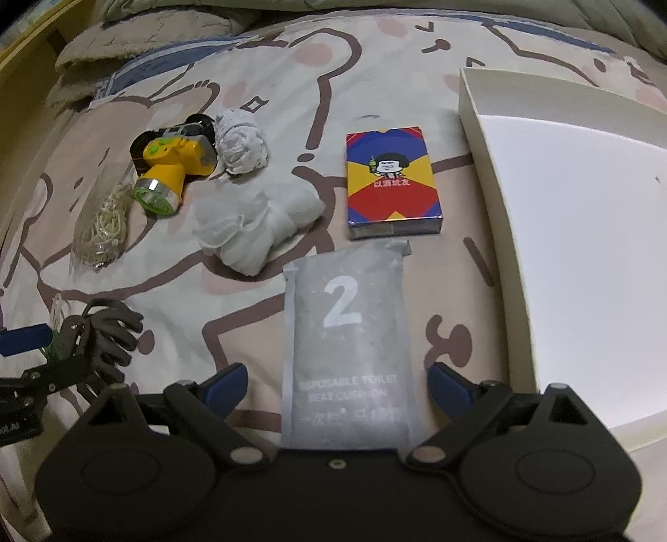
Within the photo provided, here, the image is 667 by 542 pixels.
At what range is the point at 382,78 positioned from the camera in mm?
258

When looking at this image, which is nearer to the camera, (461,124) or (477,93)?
(477,93)

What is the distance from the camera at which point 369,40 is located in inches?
10.75

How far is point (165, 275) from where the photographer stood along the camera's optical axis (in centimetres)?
22.3

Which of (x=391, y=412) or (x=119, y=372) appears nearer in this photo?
(x=391, y=412)

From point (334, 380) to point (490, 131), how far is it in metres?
0.23

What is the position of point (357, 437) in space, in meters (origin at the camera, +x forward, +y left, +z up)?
(0.134, -0.008, -0.069)

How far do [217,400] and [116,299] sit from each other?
19.8 cm

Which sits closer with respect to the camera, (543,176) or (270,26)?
(543,176)

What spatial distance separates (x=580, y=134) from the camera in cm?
19.9

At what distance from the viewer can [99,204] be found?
0.780ft

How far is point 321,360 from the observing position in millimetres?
154

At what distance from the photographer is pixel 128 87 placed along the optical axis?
0.37 metres

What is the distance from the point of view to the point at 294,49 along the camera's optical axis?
0.965ft

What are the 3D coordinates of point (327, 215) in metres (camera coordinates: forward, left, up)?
(0.214, 0.010, 0.052)

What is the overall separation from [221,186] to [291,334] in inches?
6.36

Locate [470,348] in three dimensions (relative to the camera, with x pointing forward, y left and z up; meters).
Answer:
(0.163, -0.073, -0.034)

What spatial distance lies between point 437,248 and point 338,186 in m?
0.09

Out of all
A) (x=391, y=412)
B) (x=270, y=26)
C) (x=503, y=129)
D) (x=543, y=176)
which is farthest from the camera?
(x=270, y=26)

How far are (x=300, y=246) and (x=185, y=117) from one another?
0.27 metres

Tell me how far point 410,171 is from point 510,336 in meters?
0.12

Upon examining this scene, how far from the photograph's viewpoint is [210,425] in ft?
0.21

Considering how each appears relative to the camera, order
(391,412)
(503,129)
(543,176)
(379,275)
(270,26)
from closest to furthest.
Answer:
1. (391,412)
2. (379,275)
3. (543,176)
4. (503,129)
5. (270,26)
